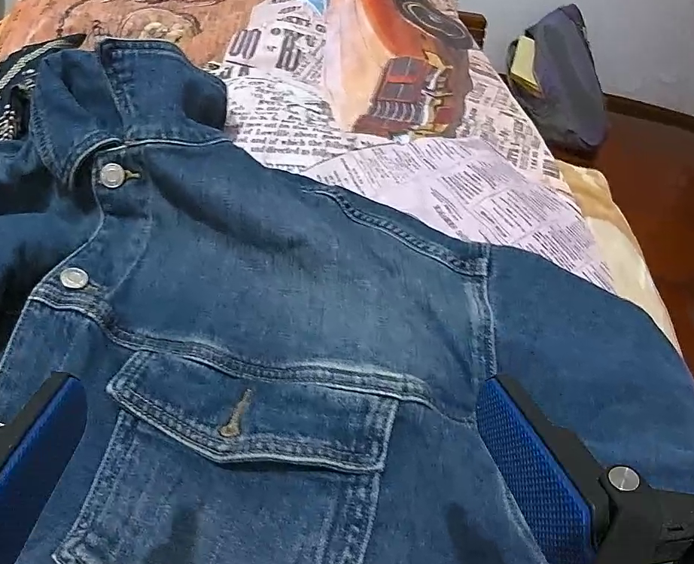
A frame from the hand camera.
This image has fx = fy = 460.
Question: how about the bed at (480, 175), is it farther than 60 cm from the camera
Answer: No.

Question: please estimate depth for the spot at pixel (637, 152)
In centimetres, please. No need to be exact.
Answer: 146

Question: Identify the one closer to the camera: the spot at pixel (61, 71) or the spot at pixel (630, 232).
Answer: spot at pixel (61, 71)

Question: Distance of the spot at pixel (59, 135) from camera < 11 cm?
Answer: No.

Question: Work out how far the spot at pixel (38, 452) is from the camera's viewpoint. In centimetres, please. No need to be exact.
Answer: 7

Question: Would the spot at pixel (675, 199) be more than 90 cm from the camera in this shot?
Answer: Yes.

